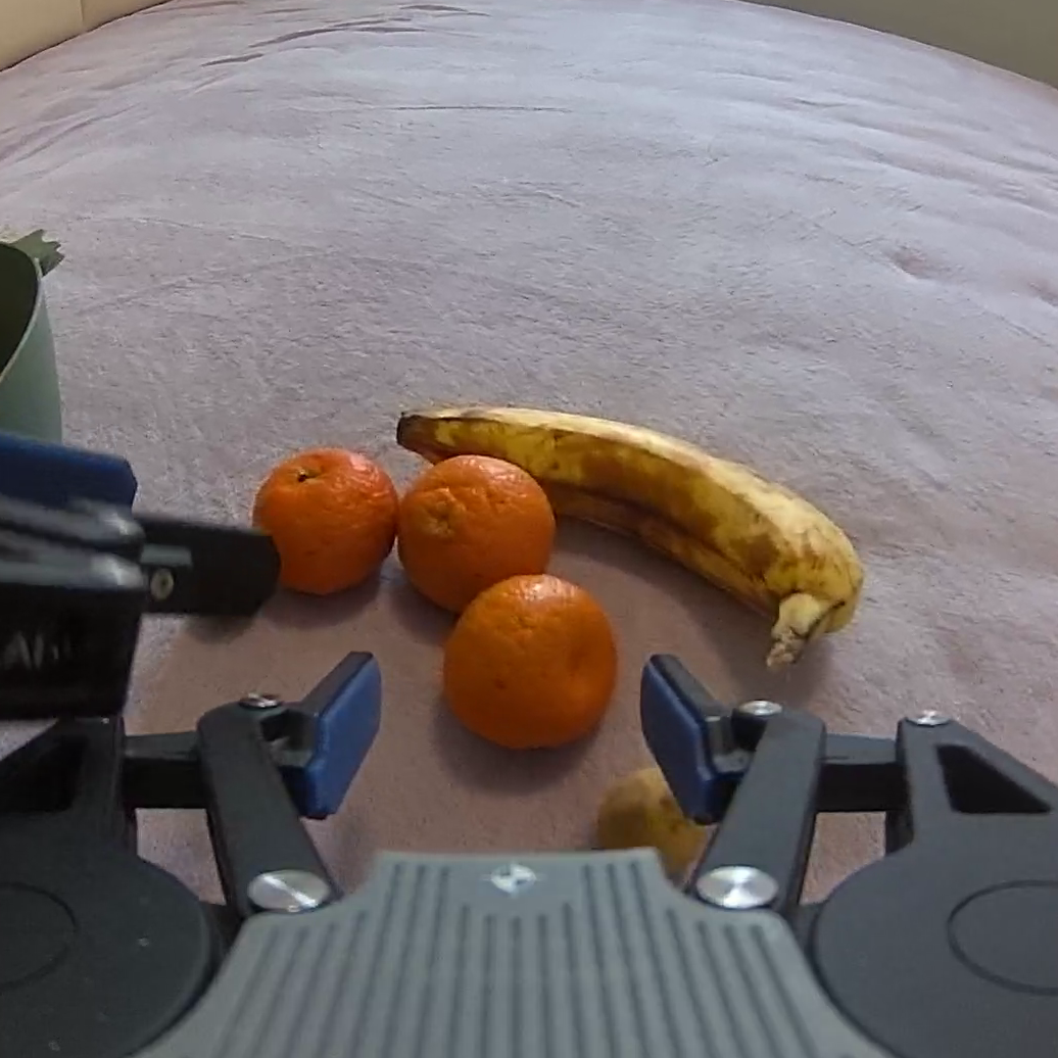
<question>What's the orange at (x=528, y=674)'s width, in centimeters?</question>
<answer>Approximately 4.4 cm.</answer>
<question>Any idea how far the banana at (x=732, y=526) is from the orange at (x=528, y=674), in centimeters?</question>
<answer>Straight line: 7.5 cm.</answer>
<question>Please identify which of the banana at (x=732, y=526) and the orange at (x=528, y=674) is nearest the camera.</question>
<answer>The orange sits closer.</answer>
